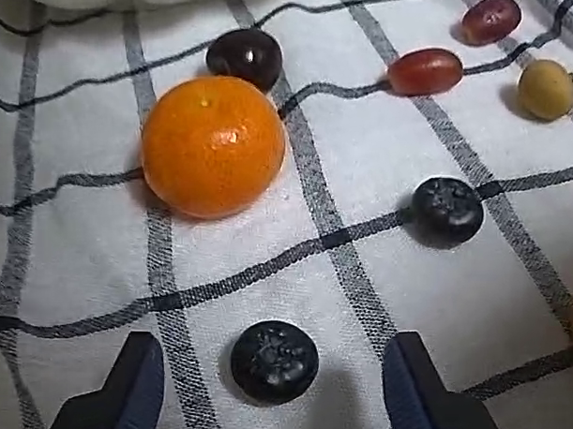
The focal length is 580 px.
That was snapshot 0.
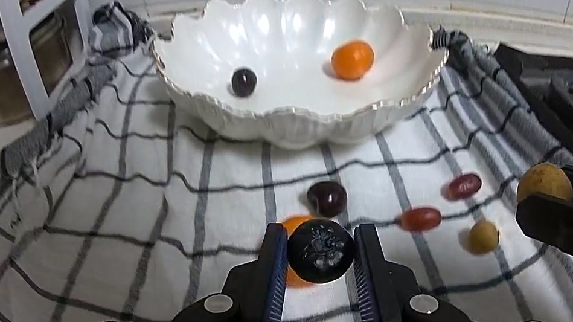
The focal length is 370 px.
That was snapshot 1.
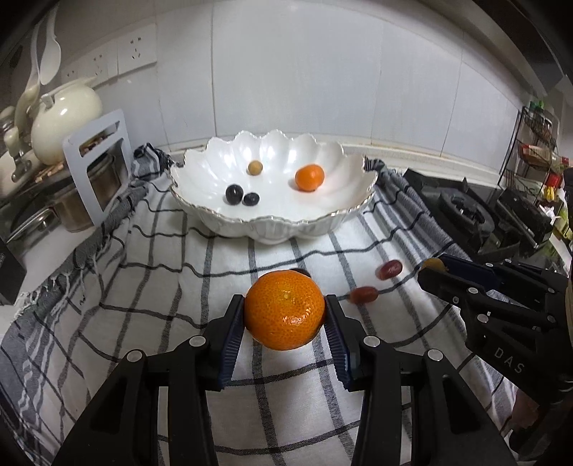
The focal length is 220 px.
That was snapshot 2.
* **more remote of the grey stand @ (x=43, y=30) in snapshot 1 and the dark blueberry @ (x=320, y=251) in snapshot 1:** the grey stand
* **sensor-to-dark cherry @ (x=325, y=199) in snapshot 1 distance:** 255 mm
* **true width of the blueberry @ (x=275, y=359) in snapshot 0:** 22 mm
